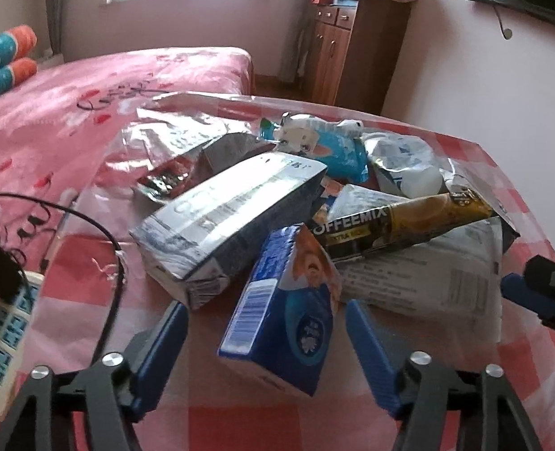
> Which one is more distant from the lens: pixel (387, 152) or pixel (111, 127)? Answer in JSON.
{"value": "pixel (111, 127)"}
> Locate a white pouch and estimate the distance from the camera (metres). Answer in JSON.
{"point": [427, 281], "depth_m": 0.154}
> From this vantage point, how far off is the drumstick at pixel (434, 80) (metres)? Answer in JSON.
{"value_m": null}
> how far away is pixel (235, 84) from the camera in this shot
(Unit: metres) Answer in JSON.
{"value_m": 0.780}
